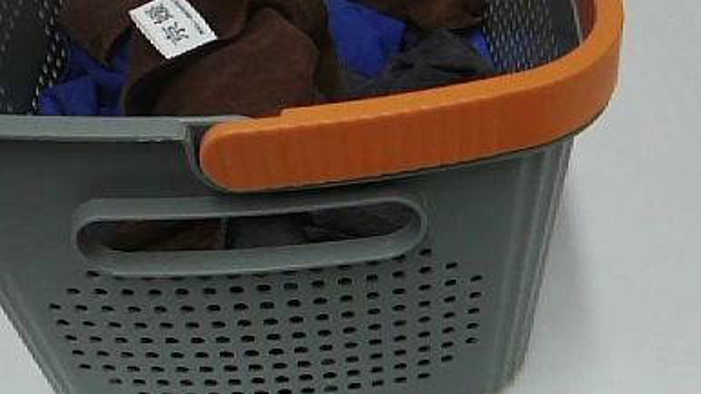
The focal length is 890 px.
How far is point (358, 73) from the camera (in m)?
0.502
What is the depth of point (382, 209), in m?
0.329
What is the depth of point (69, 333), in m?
0.361
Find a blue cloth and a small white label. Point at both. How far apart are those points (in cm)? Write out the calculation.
Blue cloth: pixel (89, 88), depth ≈ 46.8 cm
Small white label: pixel (169, 20), depth ≈ 41.4 cm
Offset in the image plane ≈ 5.7 cm
Depth offset = 46.8 − 41.4 = 5.4 cm
Distance = √(offset in the image plane² + depth offset²) = √(5.7² + 5.4²) = 7.9 cm
